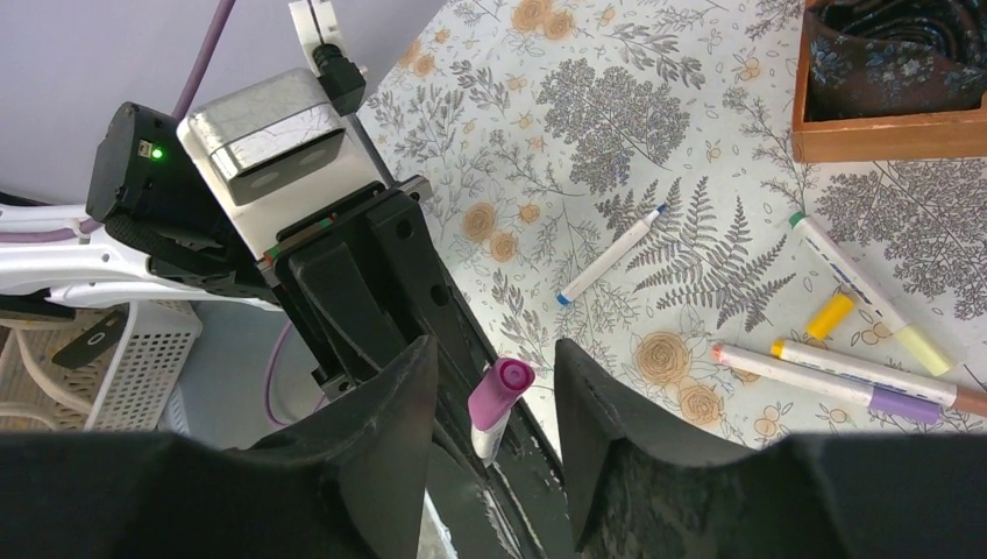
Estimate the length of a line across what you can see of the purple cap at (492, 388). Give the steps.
Actual size ≈ 1.2 cm
Edge pixels: (481, 378), (511, 404)
Apparent size = √((511 - 481)² + (404 - 378)²) = 40 px
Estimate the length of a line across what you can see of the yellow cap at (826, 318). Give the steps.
Actual size ≈ 3.1 cm
Edge pixels: (811, 335), (847, 297)
Apparent size = √((847 - 811)² + (335 - 297)²) = 52 px
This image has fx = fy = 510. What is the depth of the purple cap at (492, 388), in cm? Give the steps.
Distance = focal length × actual size / apparent size = 510 × 1.2 / 40 = 15.3 cm
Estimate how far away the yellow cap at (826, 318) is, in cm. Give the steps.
Distance = focal length × actual size / apparent size = 510 × 3.1 / 52 = 30.4 cm
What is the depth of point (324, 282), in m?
0.192
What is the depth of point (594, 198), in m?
0.428
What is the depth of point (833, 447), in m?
0.034
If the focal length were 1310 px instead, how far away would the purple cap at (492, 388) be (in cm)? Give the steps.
Distance = focal length × actual size / apparent size = 1310 × 1.2 / 40 = 39.3 cm
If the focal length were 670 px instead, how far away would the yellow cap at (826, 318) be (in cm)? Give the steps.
Distance = focal length × actual size / apparent size = 670 × 3.1 / 52 = 39.9 cm
